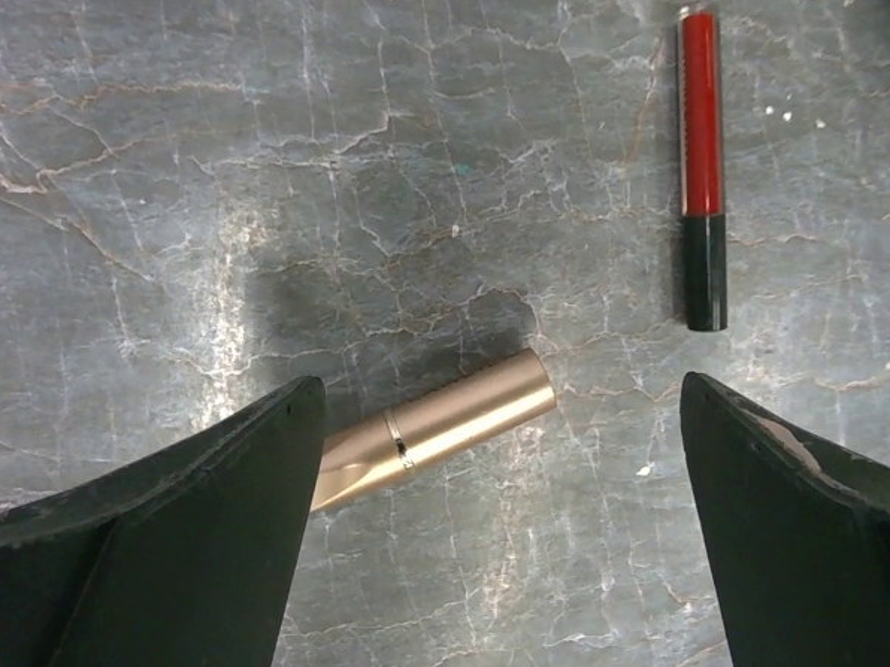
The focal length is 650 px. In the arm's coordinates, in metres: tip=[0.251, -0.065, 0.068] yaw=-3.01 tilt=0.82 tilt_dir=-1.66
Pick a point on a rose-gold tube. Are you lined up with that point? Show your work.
Rose-gold tube: at (441, 423)
Spot straight below the gripper: (460, 354)
Error right in the image ~ -0.008 m
Error up in the image ~ -0.018 m
Image right, in the arm's axes = (cos(yaw), sin(yaw)) = (cos(-3.01), sin(-3.01)) = (-0.991, -0.131)
Image up, in the arm's axes = (-sin(yaw), cos(yaw)) = (0.131, -0.991)
Move = error right * image right + error up * image up = -0.008 * (-0.991, -0.131) + (-0.018) * (0.131, -0.991) = (0.006, 0.019) m
Target = tip + move = (0.251, -0.065) + (0.006, 0.019) = (0.257, -0.046) m
Length of the move = sqrt(0.006**2 + 0.019**2) = 0.01992 m
Lined up (within 0.02 m)? 0.01992 < 0.02, so yes
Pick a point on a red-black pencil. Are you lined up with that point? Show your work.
Red-black pencil: at (702, 167)
Spot straight below the gripper: (460, 354)
Error right in the image ~ 0.077 m
Error up in the image ~ 0.058 m
Image right, in the arm's axes = (cos(yaw), sin(yaw)) = (cos(-3.01), sin(-3.01)) = (-0.991, -0.131)
Image up, in the arm's axes = (-sin(yaw), cos(yaw)) = (0.131, -0.991)
Move = error right * image right + error up * image up = 0.077 * (-0.991, -0.131) + 0.058 * (0.131, -0.991) = (-0.069, -0.068) m
Target = tip + move = (0.251, -0.065) + (-0.069, -0.068) = (0.182, -0.133) m
Length of the move = sqrt((-0.069)**2 + (-0.068)**2) = 0.097 m
Lined up (within 0.02 m)? 0.097 >= 0.02, so no
